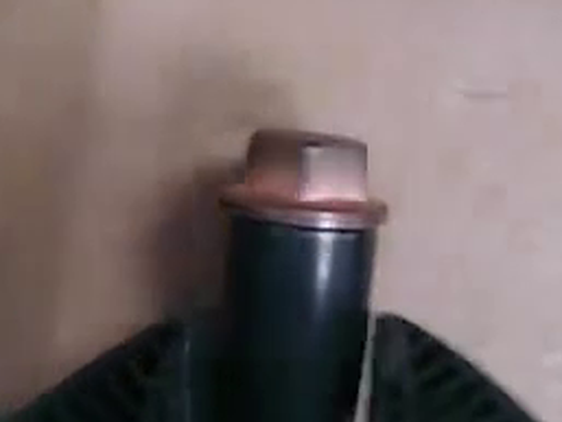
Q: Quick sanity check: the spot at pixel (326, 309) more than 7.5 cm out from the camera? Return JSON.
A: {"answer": true}
